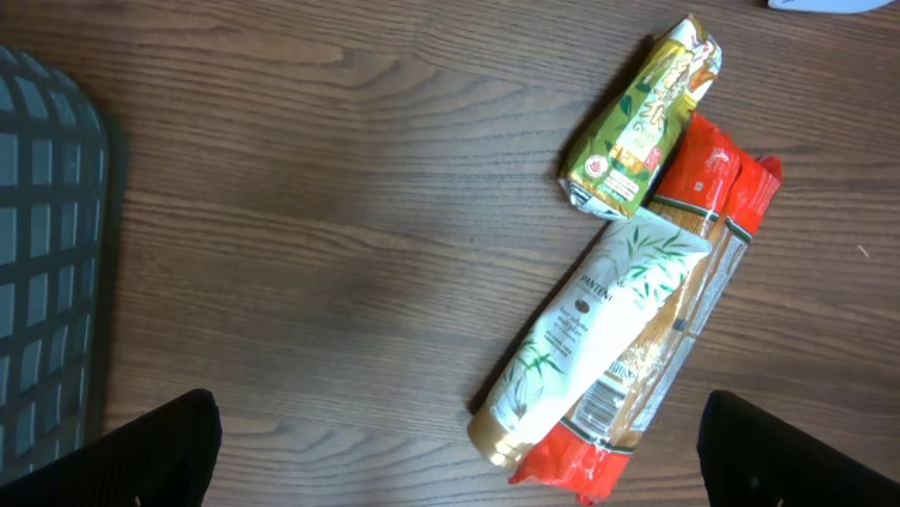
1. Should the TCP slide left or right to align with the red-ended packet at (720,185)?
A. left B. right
B
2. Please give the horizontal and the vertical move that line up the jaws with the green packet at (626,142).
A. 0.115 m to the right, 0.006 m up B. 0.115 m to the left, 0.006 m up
A
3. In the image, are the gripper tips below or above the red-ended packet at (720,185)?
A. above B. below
B
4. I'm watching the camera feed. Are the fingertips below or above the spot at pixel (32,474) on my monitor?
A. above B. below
A
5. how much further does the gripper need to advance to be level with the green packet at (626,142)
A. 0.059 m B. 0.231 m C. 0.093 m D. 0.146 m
B
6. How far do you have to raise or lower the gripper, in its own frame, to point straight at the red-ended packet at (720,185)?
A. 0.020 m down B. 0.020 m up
A
